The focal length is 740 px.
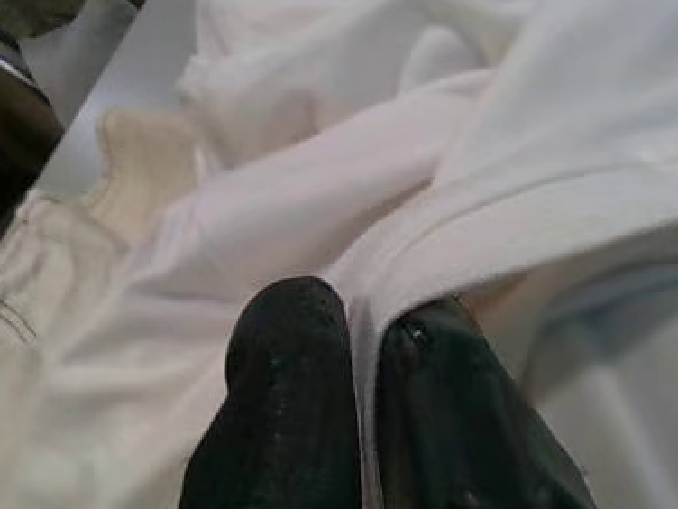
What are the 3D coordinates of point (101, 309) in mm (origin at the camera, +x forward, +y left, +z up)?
(194, 64, -15)

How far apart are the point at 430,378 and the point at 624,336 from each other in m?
0.052

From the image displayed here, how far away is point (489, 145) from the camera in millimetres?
137

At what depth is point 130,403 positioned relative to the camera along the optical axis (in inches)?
7.24

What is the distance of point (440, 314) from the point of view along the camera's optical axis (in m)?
0.083

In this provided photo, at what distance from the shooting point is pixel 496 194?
10.9cm

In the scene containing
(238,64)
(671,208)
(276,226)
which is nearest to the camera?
(671,208)

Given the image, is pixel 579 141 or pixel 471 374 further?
pixel 579 141

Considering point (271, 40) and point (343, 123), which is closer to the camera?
point (343, 123)

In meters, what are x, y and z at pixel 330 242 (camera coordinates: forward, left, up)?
(0.173, 0.002, 0.003)

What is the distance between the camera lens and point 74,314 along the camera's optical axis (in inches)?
13.37

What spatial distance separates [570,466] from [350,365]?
0.024 meters

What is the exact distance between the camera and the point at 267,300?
89 millimetres

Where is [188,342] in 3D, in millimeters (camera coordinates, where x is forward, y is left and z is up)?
(185, 39, -23)

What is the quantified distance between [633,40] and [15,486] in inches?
7.58

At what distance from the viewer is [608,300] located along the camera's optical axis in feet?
0.378

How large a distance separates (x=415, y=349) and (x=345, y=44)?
0.132 metres

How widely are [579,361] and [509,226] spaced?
0.090 ft

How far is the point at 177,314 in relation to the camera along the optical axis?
0.608ft

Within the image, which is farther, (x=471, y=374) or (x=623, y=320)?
(x=623, y=320)

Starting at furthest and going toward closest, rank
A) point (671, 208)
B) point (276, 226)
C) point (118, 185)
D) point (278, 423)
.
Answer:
point (118, 185), point (276, 226), point (671, 208), point (278, 423)

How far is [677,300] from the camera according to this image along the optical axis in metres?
0.111

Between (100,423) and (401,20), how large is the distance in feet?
0.427
